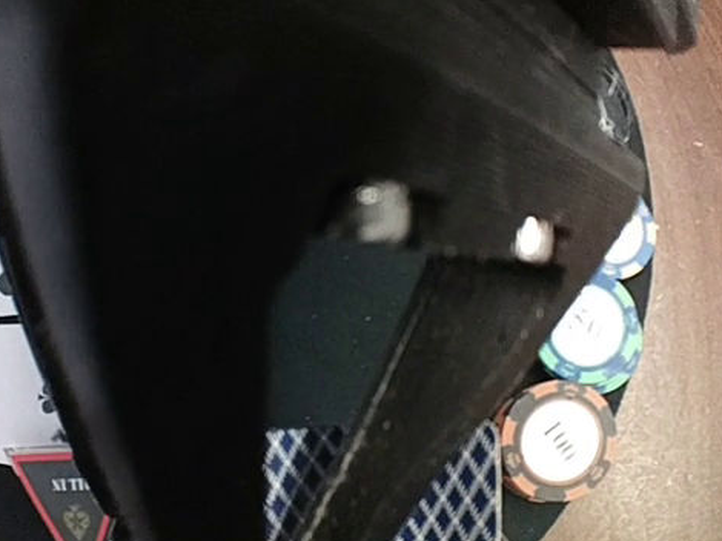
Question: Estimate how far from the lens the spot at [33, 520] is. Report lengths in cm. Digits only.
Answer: 16.8

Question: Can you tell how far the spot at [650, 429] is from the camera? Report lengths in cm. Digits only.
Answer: 16.3

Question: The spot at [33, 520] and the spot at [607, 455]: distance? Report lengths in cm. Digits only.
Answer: 22.0

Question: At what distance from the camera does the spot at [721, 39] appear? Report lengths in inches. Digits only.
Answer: 8.1

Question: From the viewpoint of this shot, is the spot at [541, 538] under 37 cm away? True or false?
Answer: true

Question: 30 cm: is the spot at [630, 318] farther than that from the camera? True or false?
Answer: false

